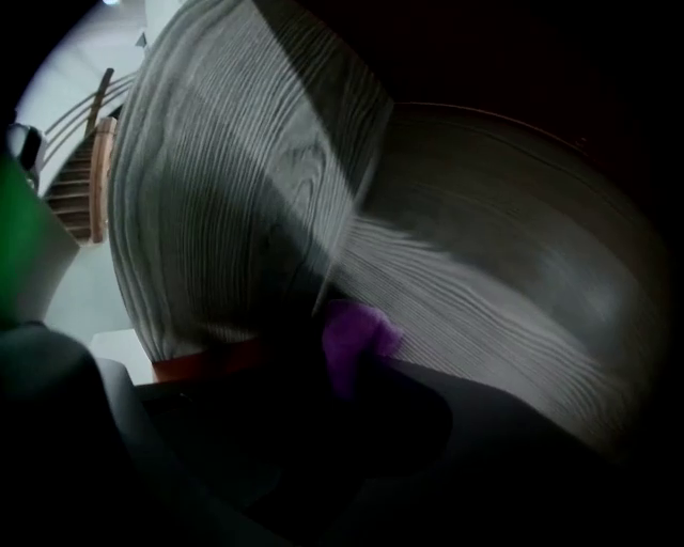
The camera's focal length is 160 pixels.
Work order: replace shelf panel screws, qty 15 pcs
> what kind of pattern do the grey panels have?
They have a streaky wood-grain pattern.
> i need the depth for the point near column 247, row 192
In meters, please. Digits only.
0.063
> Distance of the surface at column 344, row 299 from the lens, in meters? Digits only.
0.139
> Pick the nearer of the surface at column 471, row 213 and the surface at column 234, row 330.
surface at column 471, row 213
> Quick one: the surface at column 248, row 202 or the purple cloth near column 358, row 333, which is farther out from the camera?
purple cloth near column 358, row 333
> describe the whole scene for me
The camera is up close to grey panels that meet at a corner, with light falling across them and deep shadow elsewhere. Dark gripper parts fill the bottom, with something purple just above them. On the left there's a bright room with what looks like a wooden staircase and railing, plus a green patch at the edge.
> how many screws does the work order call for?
It calls for 15 pcs.
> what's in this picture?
A dim wrist-camera view of grey wood-grain panels meeting at a corner, with a small purple item near the dark gripper.
